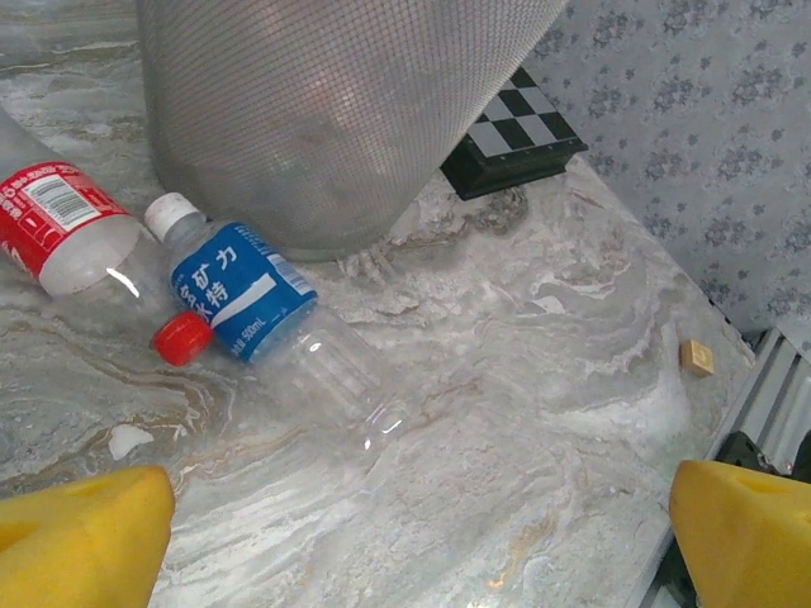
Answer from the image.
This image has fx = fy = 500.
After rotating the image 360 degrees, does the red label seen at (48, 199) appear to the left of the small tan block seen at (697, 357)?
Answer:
Yes.
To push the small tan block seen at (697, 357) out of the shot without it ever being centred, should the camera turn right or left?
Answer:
Left.
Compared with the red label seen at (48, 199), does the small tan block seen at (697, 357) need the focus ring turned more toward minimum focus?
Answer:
No.
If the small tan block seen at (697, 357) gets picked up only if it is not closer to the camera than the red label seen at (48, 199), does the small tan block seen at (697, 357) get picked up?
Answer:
Yes.
